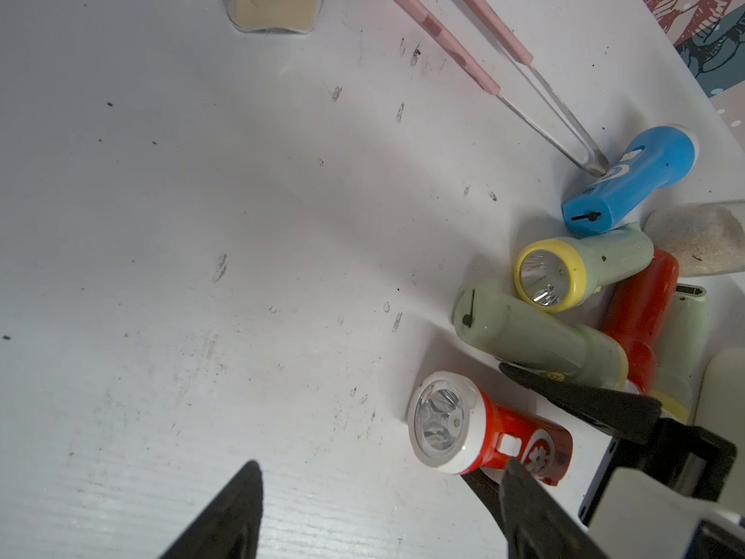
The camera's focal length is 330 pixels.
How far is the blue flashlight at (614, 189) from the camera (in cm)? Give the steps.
Real size ~ 11.9 cm
Opposite edges: (566, 225), (692, 133)
Size in the image = sqrt((692 - 566)**2 + (225 - 133)**2) = 156 px
Distance = focal length * real size / size in the image = 330 * 11.9 / 156 = 25.2 cm
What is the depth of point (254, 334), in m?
0.162
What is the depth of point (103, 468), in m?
0.137
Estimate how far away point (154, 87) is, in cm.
14.5
